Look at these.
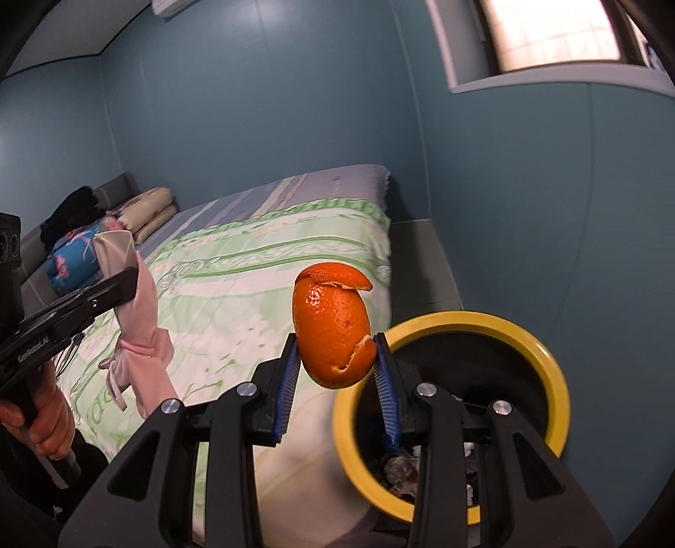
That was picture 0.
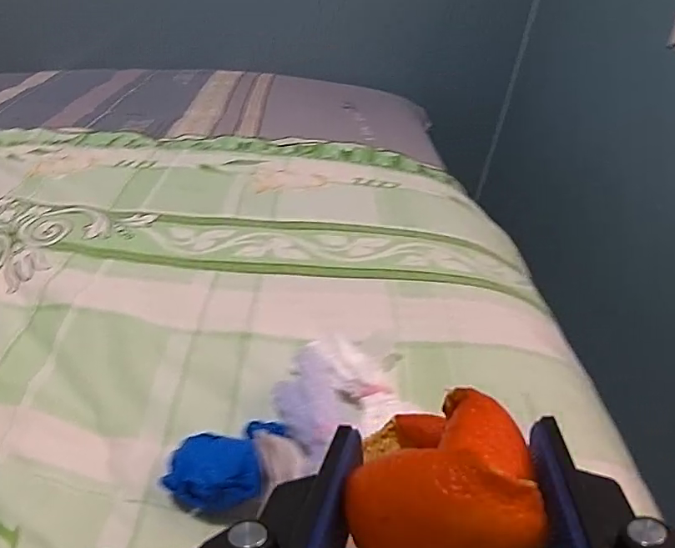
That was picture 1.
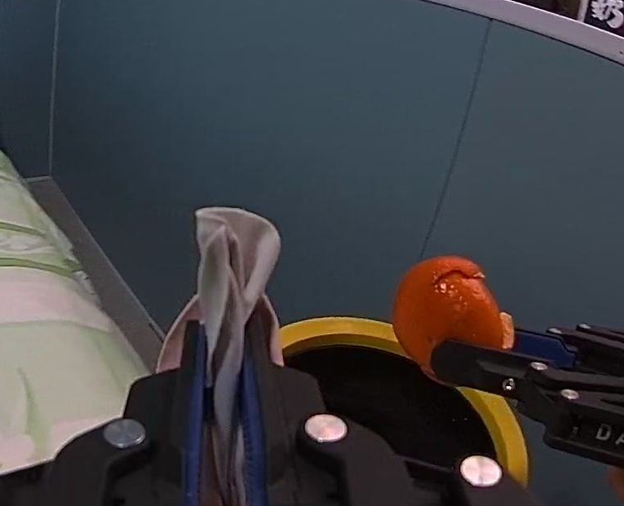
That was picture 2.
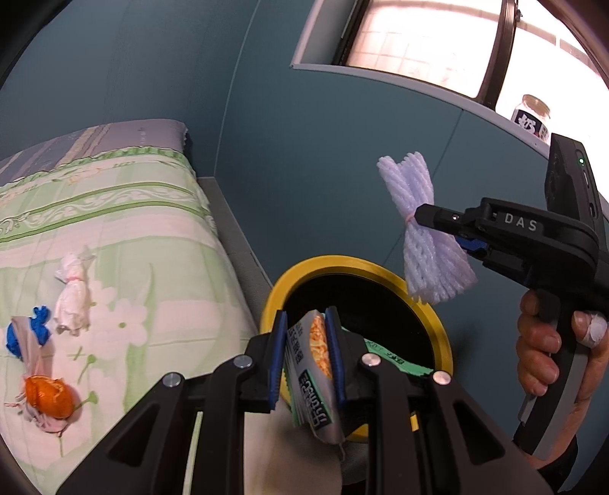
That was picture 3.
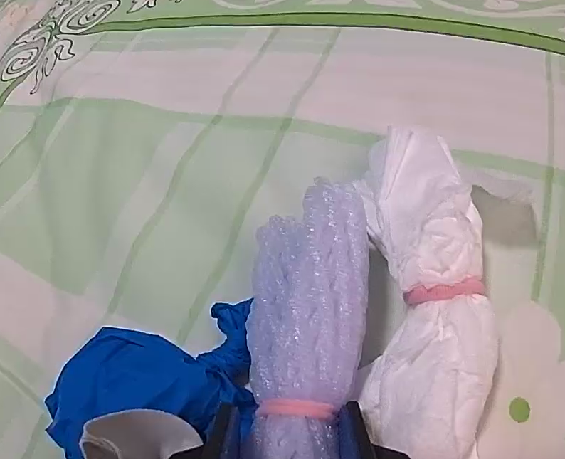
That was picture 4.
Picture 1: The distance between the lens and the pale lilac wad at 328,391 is 13.1 inches.
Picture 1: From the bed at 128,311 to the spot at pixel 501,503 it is 16.5 inches.
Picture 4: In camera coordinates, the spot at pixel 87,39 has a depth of 13.8 inches.
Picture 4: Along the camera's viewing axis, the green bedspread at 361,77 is 9.0 inches out.
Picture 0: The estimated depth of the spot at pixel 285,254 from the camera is 24.9 inches.
